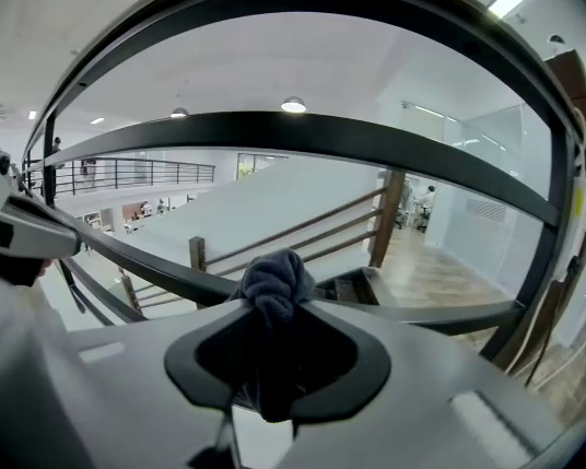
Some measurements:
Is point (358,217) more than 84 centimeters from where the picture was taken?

yes

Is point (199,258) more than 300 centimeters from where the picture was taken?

no

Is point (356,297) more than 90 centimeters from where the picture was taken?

yes

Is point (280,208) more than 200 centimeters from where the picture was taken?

no

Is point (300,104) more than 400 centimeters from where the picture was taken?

no

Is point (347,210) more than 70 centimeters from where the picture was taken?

yes

